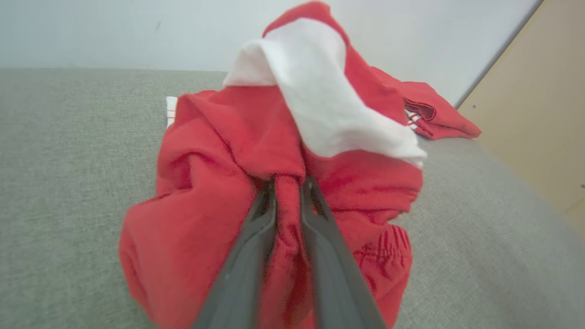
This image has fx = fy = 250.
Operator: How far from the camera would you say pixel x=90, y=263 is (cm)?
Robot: roughly 11 cm
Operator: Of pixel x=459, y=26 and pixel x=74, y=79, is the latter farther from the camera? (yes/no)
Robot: no
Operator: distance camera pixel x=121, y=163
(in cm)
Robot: roughly 16 cm
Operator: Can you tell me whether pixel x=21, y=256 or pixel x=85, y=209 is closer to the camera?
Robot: pixel x=21, y=256
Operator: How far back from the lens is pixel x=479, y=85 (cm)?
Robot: roughly 105 cm
